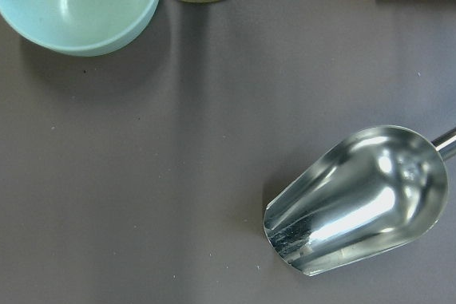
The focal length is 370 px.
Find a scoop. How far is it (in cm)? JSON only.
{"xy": [358, 199], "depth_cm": 30.4}
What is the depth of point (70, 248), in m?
0.33
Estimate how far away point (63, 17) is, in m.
0.33
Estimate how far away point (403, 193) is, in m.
0.30
